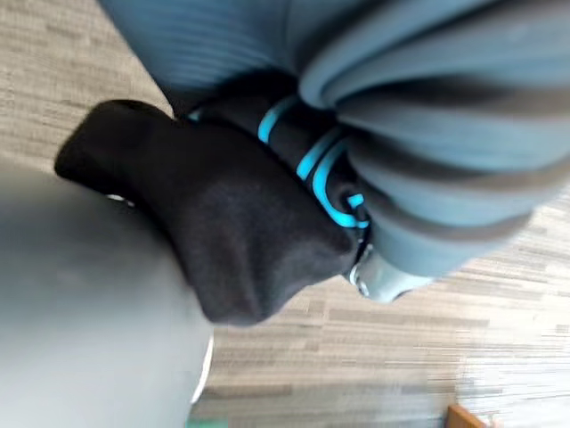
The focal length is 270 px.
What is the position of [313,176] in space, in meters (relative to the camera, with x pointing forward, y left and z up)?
(0.074, -0.006, 0.013)

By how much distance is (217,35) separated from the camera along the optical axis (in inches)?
2.58

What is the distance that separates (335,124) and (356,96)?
0.049 ft

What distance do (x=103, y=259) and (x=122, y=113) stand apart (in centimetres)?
4.9

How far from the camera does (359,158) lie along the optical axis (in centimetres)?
6.4

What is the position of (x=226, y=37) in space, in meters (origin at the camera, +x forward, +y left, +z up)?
(0.065, 0.016, 0.045)

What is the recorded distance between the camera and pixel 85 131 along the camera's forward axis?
0.301 ft

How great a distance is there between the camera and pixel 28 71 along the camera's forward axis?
1.422 ft

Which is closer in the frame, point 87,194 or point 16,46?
point 87,194

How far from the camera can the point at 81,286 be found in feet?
0.23

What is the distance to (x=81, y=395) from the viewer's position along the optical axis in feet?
0.23

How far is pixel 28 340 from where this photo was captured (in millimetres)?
60

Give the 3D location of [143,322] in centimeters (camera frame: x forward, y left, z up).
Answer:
(7.8, 4.3, -2.9)

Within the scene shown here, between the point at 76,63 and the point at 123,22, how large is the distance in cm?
54.6

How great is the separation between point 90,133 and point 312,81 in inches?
3.09

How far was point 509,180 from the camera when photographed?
5.3 centimetres

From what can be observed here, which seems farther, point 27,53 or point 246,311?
point 27,53

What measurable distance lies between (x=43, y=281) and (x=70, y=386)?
0.03 metres

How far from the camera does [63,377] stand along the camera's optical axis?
65mm

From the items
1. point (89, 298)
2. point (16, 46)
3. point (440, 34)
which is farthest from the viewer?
point (16, 46)

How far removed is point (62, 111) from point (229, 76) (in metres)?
0.55

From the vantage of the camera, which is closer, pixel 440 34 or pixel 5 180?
pixel 440 34

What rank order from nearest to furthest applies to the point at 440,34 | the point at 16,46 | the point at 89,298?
the point at 440,34, the point at 89,298, the point at 16,46
